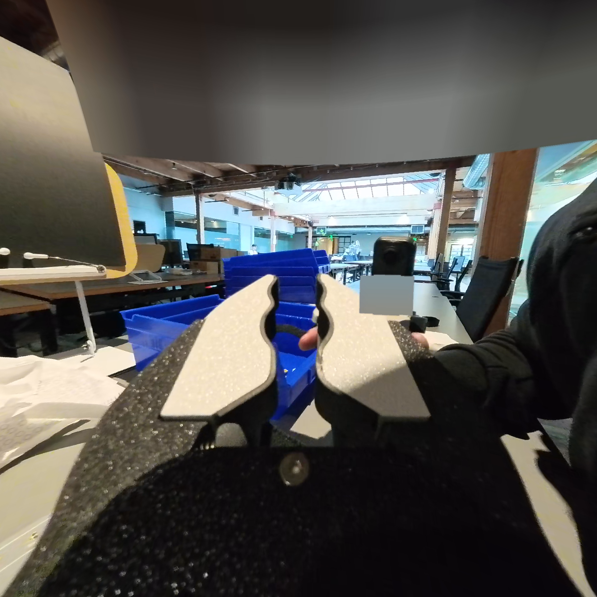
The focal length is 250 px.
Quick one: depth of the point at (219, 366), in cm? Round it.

8 centimetres

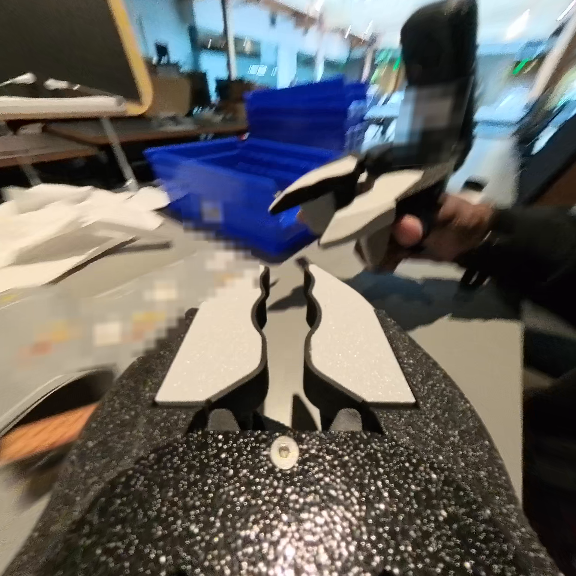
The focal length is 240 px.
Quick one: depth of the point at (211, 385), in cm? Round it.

7 centimetres

